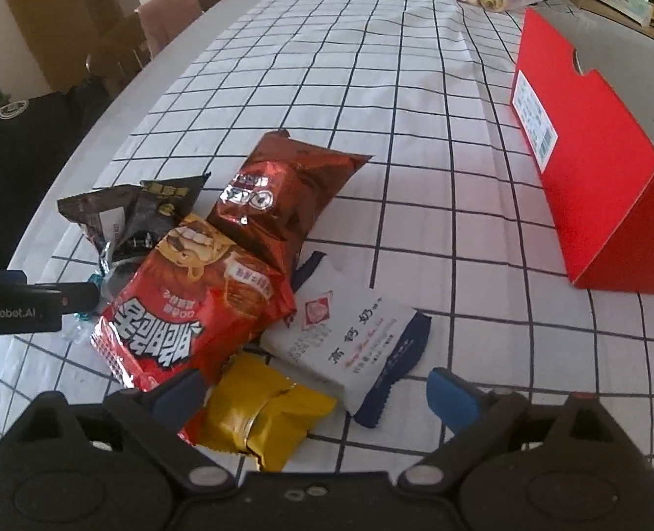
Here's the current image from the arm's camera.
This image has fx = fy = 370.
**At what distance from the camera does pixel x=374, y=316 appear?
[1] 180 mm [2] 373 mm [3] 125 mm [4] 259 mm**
[1]

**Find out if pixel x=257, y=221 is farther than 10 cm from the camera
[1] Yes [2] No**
[1]

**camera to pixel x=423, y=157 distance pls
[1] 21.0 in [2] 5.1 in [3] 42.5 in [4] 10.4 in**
[4]

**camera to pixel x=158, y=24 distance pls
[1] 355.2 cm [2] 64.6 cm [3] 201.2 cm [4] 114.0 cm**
[2]

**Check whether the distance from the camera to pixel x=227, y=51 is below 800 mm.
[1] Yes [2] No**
[1]

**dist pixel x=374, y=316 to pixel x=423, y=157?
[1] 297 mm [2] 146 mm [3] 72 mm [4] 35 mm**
[2]

